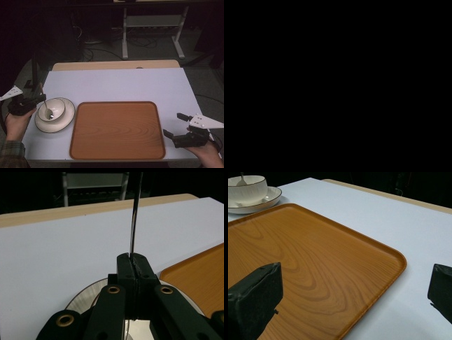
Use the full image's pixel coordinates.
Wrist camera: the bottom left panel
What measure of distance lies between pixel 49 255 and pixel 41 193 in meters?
1.208

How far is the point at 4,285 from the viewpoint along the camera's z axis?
0.755ft

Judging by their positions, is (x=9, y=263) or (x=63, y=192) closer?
(x=9, y=263)

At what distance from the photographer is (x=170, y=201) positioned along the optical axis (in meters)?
0.627

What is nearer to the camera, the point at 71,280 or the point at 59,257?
the point at 71,280

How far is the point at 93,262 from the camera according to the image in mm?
289

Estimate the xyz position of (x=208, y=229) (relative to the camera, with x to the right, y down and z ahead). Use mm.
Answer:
(291, -82, 448)

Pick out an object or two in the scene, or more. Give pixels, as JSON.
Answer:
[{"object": "thin handle", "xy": [134, 224]}]

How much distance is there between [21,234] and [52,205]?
1173 mm

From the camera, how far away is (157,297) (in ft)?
0.218

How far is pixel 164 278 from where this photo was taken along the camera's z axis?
274 millimetres

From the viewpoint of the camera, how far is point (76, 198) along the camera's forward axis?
196.0 cm

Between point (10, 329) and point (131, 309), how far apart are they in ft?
0.595

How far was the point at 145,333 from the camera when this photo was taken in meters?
0.185

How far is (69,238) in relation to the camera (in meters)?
0.331

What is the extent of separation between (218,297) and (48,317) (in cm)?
27.6

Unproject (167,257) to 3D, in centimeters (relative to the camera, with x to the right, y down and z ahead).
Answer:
(12.1, 0.2, 32.7)
